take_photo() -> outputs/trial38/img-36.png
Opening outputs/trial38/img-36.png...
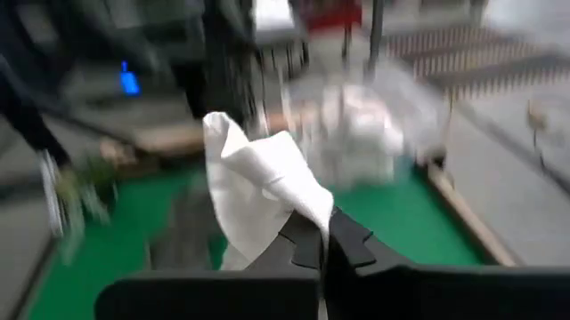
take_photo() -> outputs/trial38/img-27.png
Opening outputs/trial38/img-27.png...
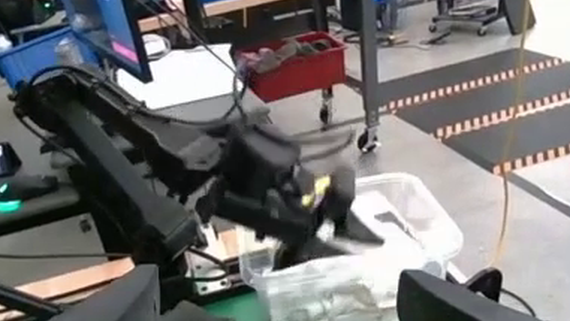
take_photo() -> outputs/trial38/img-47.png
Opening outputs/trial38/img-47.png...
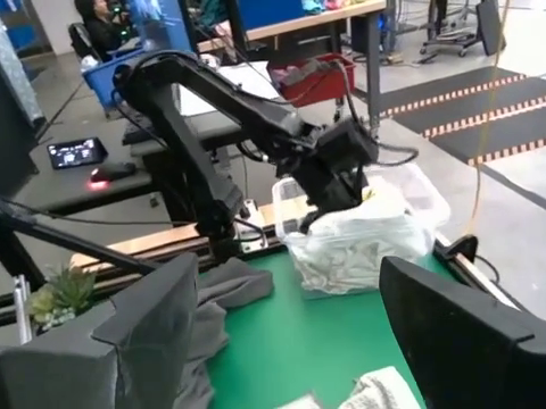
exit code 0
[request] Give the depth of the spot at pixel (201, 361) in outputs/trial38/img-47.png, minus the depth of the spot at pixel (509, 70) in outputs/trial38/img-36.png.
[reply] -210 centimetres
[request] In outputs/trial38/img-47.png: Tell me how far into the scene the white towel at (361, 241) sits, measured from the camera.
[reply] around 56 centimetres
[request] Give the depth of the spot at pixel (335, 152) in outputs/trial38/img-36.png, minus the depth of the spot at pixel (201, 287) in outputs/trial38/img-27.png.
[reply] -21 centimetres
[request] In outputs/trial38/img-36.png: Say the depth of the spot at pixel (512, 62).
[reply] around 272 centimetres
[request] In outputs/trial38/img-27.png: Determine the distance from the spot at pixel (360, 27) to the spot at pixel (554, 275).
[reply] around 159 centimetres
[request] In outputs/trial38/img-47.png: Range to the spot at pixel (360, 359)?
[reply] around 54 centimetres
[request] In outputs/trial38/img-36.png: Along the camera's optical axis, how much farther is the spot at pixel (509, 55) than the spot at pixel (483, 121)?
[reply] around 75 centimetres
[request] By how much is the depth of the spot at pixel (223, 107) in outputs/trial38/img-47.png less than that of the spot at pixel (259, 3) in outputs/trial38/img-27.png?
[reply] 184 centimetres
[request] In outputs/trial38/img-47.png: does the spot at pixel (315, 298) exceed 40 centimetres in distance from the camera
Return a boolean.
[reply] true
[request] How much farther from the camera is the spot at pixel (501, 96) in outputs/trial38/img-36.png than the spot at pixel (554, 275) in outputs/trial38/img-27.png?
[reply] 37 centimetres
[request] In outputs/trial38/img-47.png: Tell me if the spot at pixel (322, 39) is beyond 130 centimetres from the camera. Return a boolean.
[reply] true
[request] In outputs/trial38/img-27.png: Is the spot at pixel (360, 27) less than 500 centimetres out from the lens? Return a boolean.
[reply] true
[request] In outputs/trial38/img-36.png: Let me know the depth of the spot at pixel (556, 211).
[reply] around 147 centimetres
